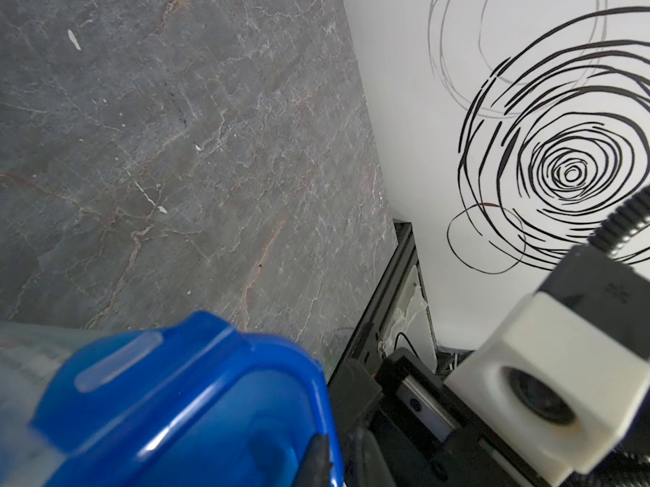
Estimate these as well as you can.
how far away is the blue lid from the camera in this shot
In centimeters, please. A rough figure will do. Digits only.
6
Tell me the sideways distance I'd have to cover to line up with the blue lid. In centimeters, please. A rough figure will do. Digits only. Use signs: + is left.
+3
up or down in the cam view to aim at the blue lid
up
